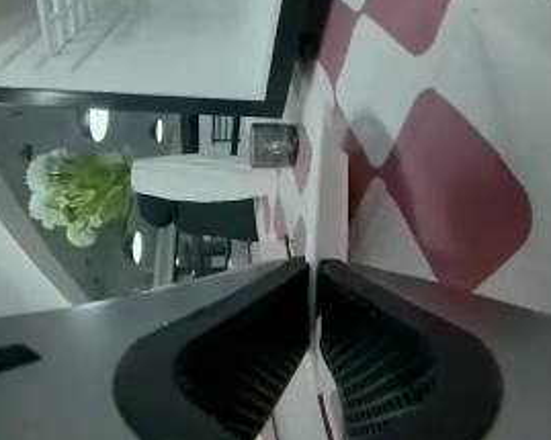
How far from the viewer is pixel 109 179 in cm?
42.9

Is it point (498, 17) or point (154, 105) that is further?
point (154, 105)

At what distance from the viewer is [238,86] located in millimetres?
275

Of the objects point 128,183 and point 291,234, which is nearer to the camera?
point 291,234

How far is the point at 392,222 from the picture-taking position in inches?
6.62

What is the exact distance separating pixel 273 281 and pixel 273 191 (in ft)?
1.160

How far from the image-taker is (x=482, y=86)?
0.301ft

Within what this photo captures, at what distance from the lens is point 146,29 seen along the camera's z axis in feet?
1.016

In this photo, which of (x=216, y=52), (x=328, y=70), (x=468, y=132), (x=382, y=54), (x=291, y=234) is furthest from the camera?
(x=291, y=234)

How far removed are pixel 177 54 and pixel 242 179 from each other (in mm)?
192

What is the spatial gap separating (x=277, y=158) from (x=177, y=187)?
0.571ft

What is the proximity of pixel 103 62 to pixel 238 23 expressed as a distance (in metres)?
0.182

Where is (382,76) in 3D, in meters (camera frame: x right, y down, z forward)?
(0.061, -0.080, 0.157)

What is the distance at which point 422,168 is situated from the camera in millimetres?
136

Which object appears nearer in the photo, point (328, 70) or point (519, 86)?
point (519, 86)

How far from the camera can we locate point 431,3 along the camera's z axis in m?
0.106

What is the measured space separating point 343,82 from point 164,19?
0.271 m

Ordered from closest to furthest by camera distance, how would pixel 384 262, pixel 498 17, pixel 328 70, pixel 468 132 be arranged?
pixel 498 17
pixel 468 132
pixel 384 262
pixel 328 70

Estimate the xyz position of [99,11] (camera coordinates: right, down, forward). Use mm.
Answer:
(-239, -246, 315)

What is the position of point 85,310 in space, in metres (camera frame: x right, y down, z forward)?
(-0.049, 0.026, 0.080)

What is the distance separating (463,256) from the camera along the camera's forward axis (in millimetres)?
117

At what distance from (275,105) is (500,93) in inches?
8.70

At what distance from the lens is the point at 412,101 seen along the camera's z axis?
0.135 metres
